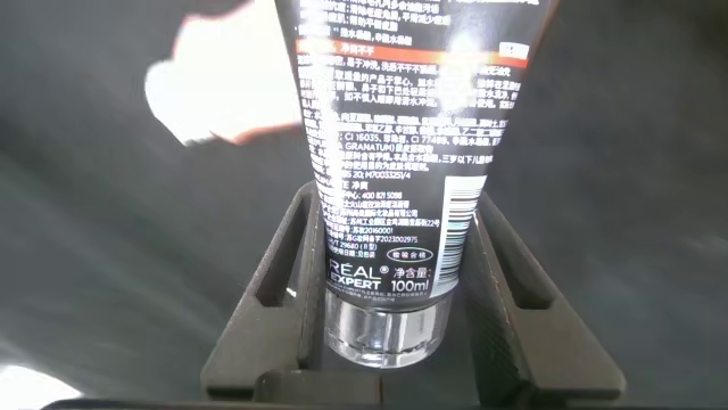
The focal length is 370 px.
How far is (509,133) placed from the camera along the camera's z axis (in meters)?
0.203

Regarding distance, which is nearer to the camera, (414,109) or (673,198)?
(414,109)

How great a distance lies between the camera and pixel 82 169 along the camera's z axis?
0.238 metres

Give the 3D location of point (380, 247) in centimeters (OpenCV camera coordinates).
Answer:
(0.5, 1.1, 10.2)

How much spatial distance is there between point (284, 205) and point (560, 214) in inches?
6.44

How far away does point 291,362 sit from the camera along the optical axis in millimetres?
71

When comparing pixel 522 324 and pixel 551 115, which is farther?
pixel 551 115

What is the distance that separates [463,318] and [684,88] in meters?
0.174

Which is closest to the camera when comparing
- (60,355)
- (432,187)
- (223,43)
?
(432,187)

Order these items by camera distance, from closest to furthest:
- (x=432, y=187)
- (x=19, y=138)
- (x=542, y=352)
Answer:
(x=542, y=352) < (x=432, y=187) < (x=19, y=138)

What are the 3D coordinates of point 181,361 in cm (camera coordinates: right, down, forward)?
(-13.4, 11.3, 27.3)

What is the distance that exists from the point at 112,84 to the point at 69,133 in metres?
0.046

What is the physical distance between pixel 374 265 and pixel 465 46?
2.39 inches

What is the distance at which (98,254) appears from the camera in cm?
25.4

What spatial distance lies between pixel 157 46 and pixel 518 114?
8.13 inches

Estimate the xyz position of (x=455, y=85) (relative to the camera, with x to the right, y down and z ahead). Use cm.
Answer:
(2.2, -2.9, 8.7)

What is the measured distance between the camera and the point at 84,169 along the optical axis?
23.7 cm

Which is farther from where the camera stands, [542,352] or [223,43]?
[223,43]

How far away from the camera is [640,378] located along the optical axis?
0.239 metres

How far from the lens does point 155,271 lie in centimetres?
25.4

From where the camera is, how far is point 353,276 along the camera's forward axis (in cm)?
10.8

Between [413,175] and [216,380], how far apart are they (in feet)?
0.204

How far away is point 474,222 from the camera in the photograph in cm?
10.6
